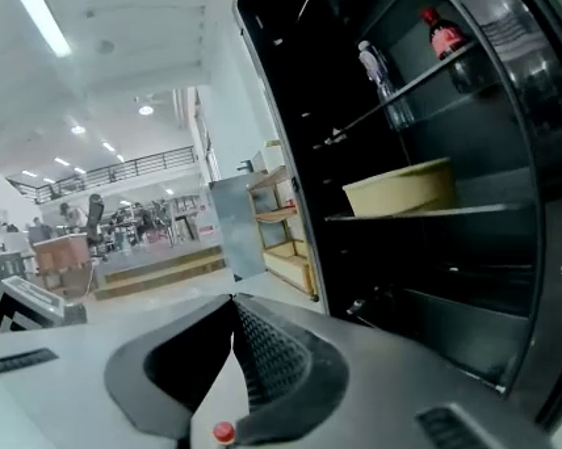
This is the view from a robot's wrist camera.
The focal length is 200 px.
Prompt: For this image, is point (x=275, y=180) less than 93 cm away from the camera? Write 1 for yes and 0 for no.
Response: 0

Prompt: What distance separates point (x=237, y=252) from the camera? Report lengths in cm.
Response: 156.4

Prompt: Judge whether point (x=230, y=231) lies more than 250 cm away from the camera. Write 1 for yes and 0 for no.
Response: 0

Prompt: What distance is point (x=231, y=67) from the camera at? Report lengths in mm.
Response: 1652

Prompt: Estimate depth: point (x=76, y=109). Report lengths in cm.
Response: 161.7

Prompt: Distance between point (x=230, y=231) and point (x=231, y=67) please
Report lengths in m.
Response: 1.730

